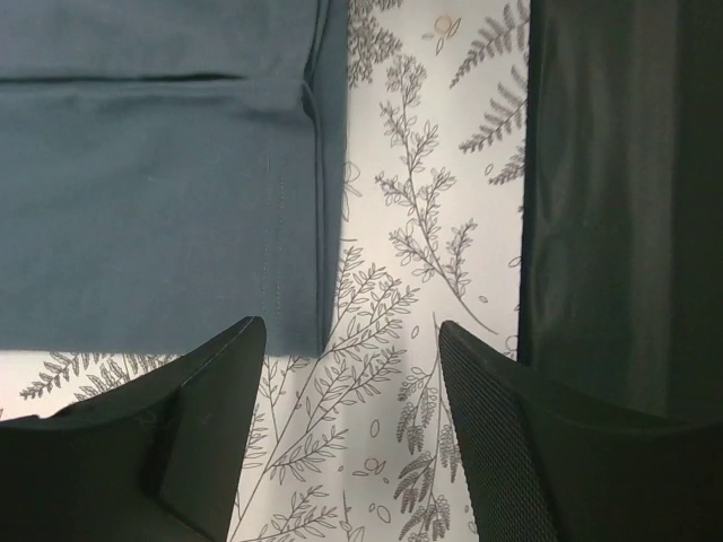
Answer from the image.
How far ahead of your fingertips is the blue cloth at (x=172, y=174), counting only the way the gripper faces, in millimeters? 80
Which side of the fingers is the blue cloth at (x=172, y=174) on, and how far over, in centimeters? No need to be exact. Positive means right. -8
